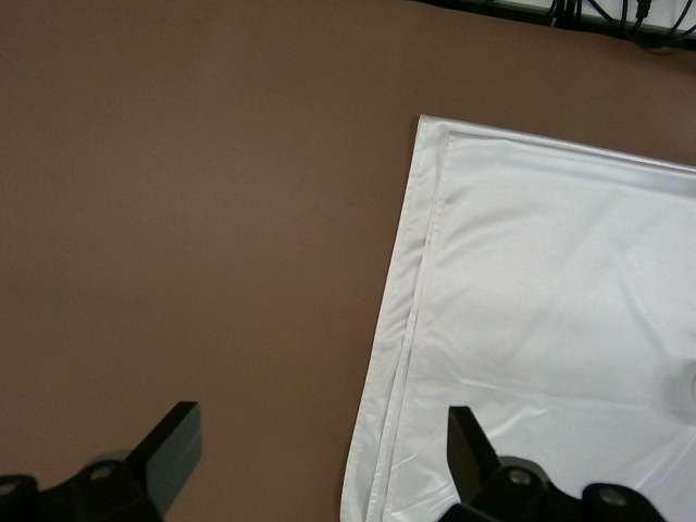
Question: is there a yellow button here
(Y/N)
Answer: N

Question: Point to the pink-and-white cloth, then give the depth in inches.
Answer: I can't spot any pink-and-white cloth.

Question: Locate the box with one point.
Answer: This photo doesn't show any box.

Question: What depth does the camera see point 3,321 at? Roughly is fine. Answer in a sentence.
Answer: It's roughly 24 inches from the lens.

Question: Any cloth in view? (Y/N)
Answer: Y

